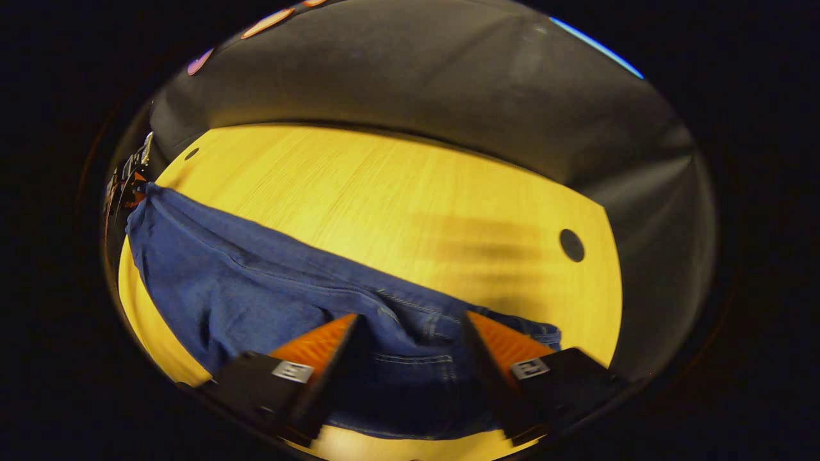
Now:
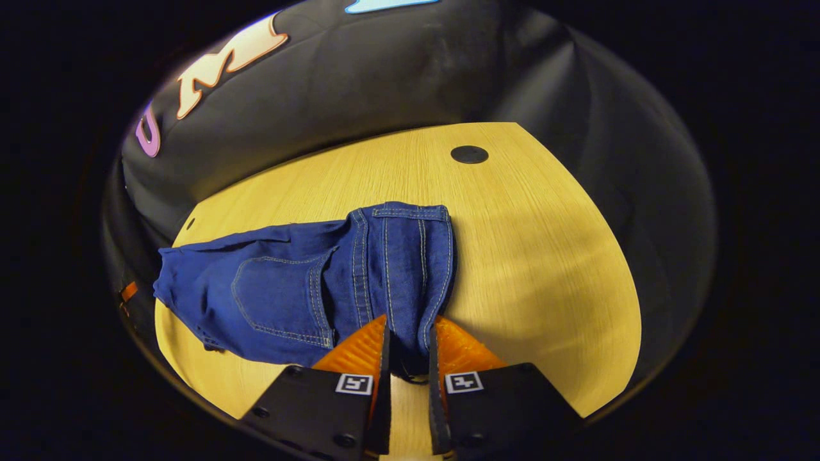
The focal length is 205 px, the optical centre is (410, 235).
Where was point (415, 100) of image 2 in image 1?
[547, 142]
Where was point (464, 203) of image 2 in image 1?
[557, 312]
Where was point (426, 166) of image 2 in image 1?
[537, 245]
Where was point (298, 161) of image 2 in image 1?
[366, 137]
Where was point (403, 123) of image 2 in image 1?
[517, 156]
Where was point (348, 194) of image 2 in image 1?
[448, 248]
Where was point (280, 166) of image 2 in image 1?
[335, 132]
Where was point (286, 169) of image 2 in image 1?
[345, 141]
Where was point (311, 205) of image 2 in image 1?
[389, 241]
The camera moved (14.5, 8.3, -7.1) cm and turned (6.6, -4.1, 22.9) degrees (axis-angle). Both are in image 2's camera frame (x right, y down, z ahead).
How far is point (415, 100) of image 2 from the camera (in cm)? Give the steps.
Same point in image 1: (547, 142)
Lens distortion: too large to triangulate
Depth by eye ≈ 31.3 cm
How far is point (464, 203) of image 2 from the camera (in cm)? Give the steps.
Same point in image 1: (557, 312)
Lens distortion: too large to triangulate
Depth by eye ≈ 22.1 cm
